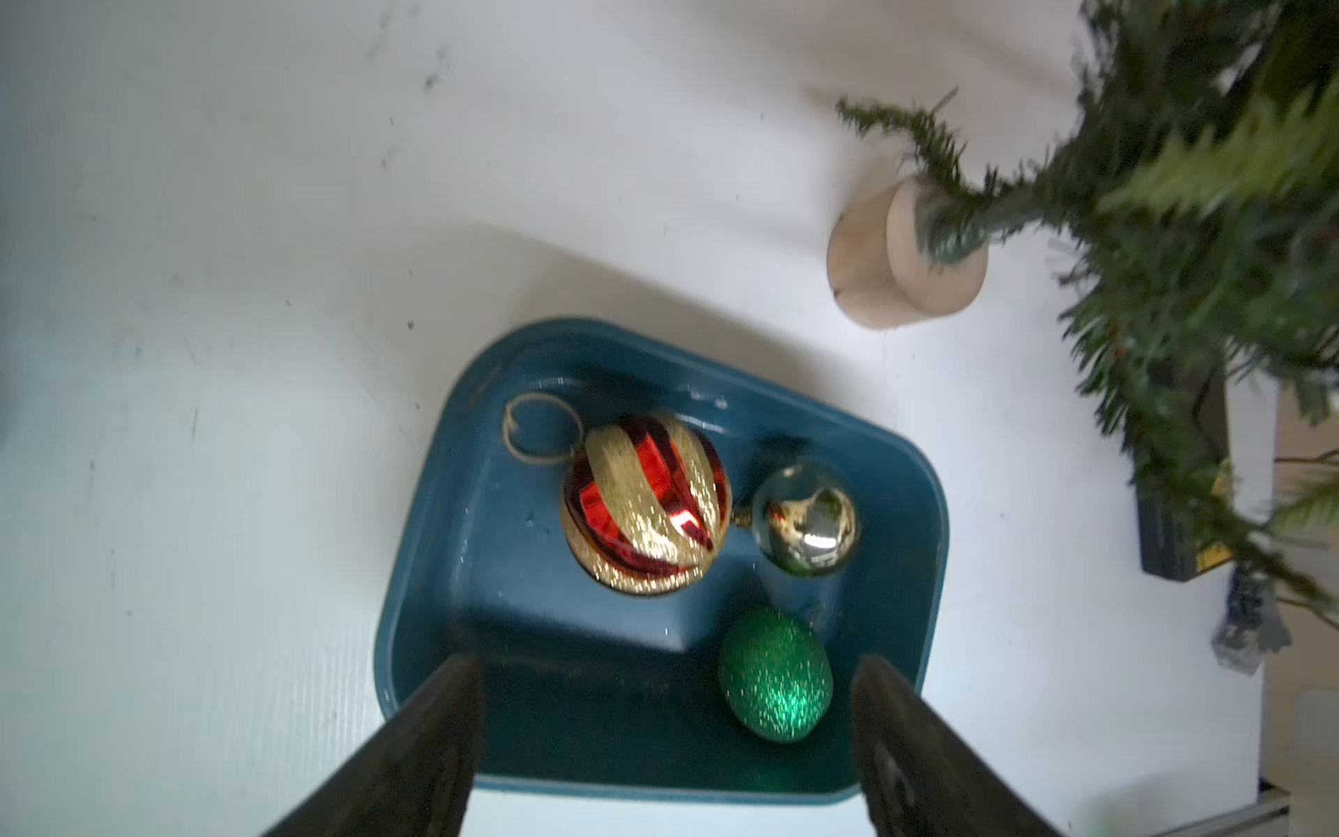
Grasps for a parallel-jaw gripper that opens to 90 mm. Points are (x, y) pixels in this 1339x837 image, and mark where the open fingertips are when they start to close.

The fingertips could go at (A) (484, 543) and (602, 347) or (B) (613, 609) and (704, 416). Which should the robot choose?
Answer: B

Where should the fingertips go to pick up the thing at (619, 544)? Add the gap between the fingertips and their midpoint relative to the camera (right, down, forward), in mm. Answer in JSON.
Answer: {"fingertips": [[588, 599], [689, 407]], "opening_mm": 90, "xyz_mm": [-12, 34, 207]}

